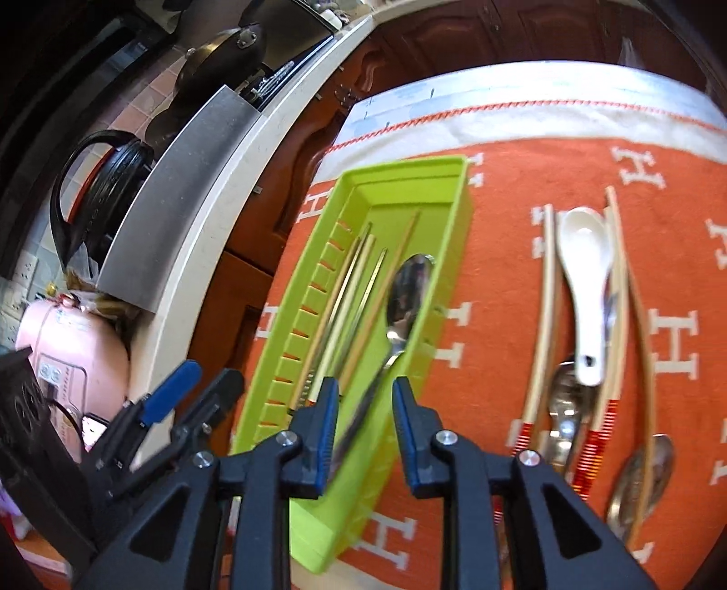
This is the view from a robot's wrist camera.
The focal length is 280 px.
The depth of the orange cloth seen at (499, 317) is 16.3cm.
Looking through the camera, the white ceramic spoon seen at (585, 272) is about 12.9cm away.
The metal spoon seen at (409, 290) has a depth from the camera of 17.4cm.
From the viewpoint of this photo, the spot at pixel (166, 127) is 53.9cm away.
The spot at pixel (328, 297) appears at a camera distance of 23.7cm.
